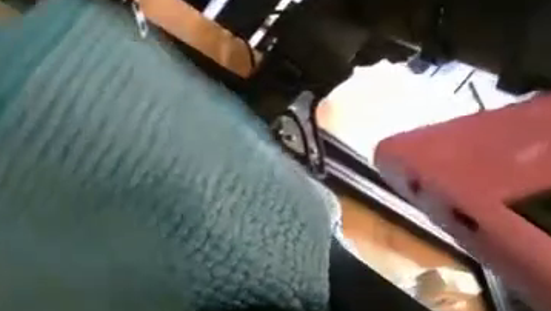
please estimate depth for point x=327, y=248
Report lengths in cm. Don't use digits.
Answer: eight centimetres
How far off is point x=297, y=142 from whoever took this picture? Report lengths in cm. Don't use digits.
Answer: fifty-four centimetres
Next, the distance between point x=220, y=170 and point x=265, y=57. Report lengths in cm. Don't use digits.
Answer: forty-four centimetres
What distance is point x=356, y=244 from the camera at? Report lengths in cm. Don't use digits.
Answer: fifty-five centimetres
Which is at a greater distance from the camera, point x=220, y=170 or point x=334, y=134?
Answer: point x=334, y=134
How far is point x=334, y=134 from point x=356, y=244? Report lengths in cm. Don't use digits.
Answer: fourteen centimetres
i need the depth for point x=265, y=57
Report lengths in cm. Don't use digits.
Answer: fifty centimetres
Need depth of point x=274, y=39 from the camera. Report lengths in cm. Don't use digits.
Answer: forty-eight centimetres
